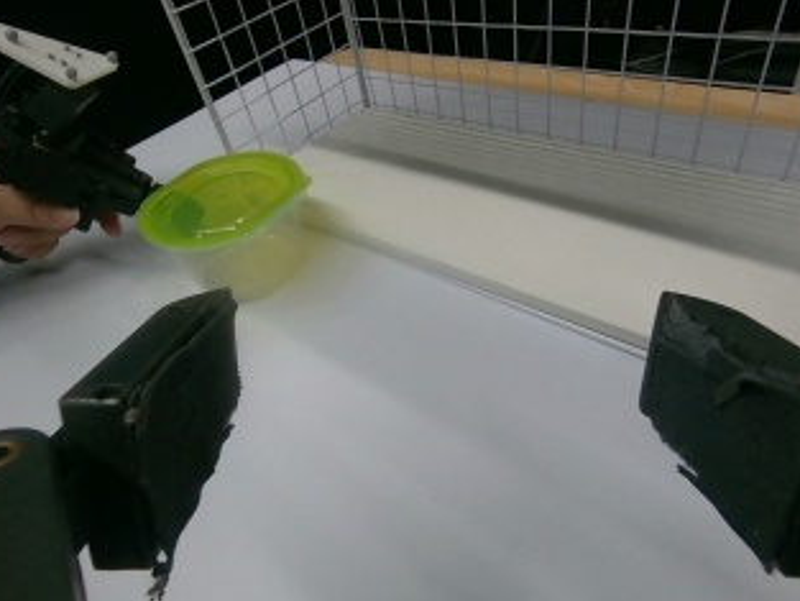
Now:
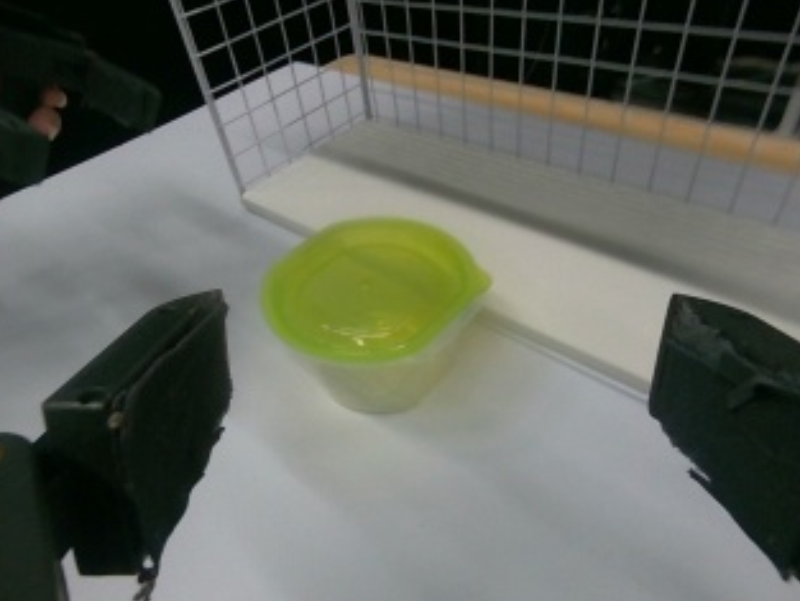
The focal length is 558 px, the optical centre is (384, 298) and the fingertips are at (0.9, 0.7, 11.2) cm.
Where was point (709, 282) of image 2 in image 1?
[716, 241]
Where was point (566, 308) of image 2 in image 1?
[568, 275]
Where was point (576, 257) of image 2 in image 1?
[578, 225]
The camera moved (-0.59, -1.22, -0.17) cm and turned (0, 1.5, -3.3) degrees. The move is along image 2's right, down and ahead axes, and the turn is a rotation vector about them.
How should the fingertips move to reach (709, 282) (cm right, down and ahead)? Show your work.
Same point in image 1: (716, 241)
Lens distortion: small
Without the rotation = (716, 241) rotated by (0, -1.5, 3.3) degrees = (699, 260)
Shift in y = 260 - 282 = -22 px
Pixels from centre = 260 - 298 = -38 px
Depth = (focal length * move down - pixels from centre * move ahead) / shift = (558 * (-1.22) - (-38) * (-0.17)) / (-22) = (-680.76 - 6.46) / (-22) = -687.22 / (-22) = 31.2 cm
Right of the camera = (x - centre x) * depth / focal length = (709 - 384) * 31.2 / 558 = 18.2 cm
Down from the camera = (y - centre y) * depth / focal length = (282 - 298) * 31.2 / 558 = -0.9 cm
Offset = (right, down, depth) - fingertips = (18.2, -0.9, 31.2) - (0.9, 0.7, 11.2) = (17.3, -1.6, 20.0) cm
Between the fingers? no
